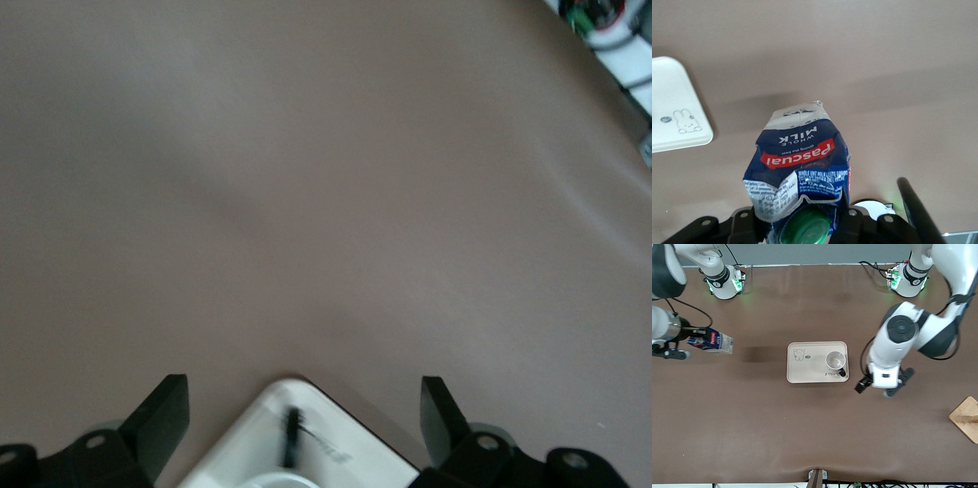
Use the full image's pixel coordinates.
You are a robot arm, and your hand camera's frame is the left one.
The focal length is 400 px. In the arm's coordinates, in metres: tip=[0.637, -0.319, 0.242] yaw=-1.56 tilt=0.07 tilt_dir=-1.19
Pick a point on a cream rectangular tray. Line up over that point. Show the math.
Cream rectangular tray: at (317, 432)
Spot straight below the gripper: (304, 294)
Error right in the picture ≈ 0.009 m
Error up in the picture ≈ -0.146 m
Picture right, in the arm's axes = (cos(yaw), sin(yaw)) = (cos(-1.56), sin(-1.56)) = (0.011, -1.000)
Picture up, in the arm's axes = (-sin(yaw), cos(yaw)) = (1.000, 0.011)
Move = error right × picture right + error up × picture up = 0.009 × (0.011, -1.000) + (-0.146) × (1.000, 0.011) = (-0.146, -0.011) m
Target = tip + move = (0.637, -0.319) + (-0.146, -0.011) = (0.491, -0.330) m
Distance to move = √((-0.146)² + (-0.011)²) = 0.146 m
Lined up before the move (within 0.02 m)? 0.146 ≥ 0.02, so no
